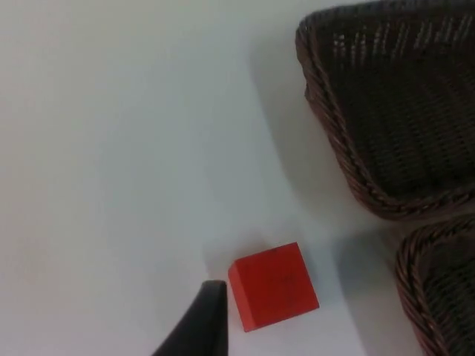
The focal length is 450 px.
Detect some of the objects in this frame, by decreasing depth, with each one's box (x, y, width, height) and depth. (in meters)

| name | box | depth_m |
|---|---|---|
| dark brown wicker basket | [296, 0, 179, 220] | 0.435 |
| dark brown wicker basket | [396, 215, 79, 141] | 0.372 |
| red cube | [229, 243, 90, 89] | 0.315 |

